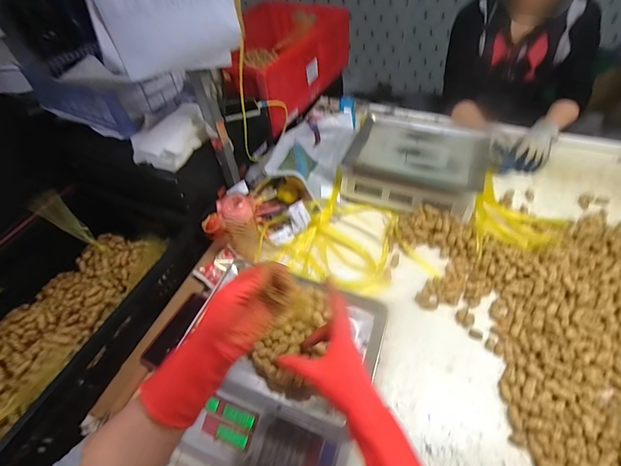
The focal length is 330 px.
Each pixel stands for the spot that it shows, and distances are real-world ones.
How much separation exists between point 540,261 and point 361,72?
2215 mm

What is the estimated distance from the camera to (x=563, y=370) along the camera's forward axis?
58.8cm

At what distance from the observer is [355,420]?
358 mm

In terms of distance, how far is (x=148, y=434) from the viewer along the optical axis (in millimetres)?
344

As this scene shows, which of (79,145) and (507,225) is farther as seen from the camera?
(79,145)

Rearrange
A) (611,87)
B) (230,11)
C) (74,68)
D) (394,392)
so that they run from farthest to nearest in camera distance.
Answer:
(611,87)
(74,68)
(394,392)
(230,11)

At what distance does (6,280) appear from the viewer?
80.8cm

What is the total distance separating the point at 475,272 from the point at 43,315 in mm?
1054

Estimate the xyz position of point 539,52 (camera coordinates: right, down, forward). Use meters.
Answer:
(0.697, -0.548, 0.993)

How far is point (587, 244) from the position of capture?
0.759 metres

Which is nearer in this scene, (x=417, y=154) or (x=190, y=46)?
(x=190, y=46)

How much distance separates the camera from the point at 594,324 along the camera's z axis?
0.650 meters

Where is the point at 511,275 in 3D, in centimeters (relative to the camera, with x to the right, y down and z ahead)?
(44.5, 9.4, 72.0)

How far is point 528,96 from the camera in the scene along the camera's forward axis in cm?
105.8

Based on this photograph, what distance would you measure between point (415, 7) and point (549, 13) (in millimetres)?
1502

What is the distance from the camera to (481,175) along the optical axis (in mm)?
796

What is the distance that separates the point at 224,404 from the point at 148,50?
0.601 meters

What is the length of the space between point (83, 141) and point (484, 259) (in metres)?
1.183

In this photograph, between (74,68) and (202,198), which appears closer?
(202,198)

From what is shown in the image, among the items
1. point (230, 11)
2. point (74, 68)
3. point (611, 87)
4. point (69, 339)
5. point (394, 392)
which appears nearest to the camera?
point (230, 11)

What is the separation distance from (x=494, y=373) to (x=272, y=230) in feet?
1.870

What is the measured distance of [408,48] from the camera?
234.9 centimetres

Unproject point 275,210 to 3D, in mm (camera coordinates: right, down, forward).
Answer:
(-96, -61, 889)
